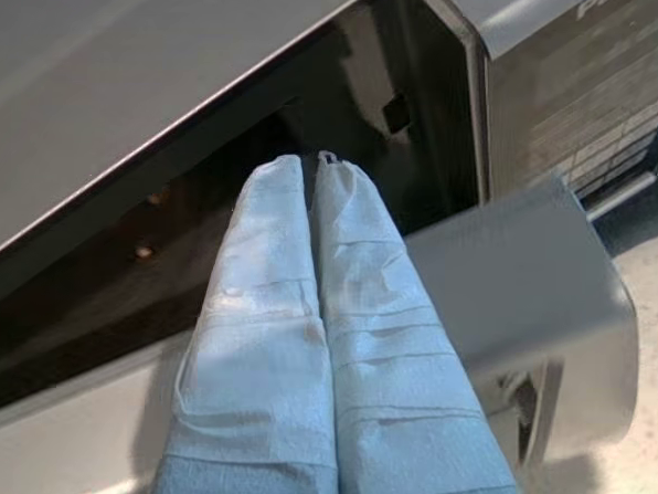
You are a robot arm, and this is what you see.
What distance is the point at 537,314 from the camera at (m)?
0.134 metres
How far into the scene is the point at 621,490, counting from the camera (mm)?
404 millimetres
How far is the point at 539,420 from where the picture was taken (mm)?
157 millimetres
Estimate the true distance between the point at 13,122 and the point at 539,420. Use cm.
15.1 centimetres
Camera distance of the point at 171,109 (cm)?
17.5 centimetres
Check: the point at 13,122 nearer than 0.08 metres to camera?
no
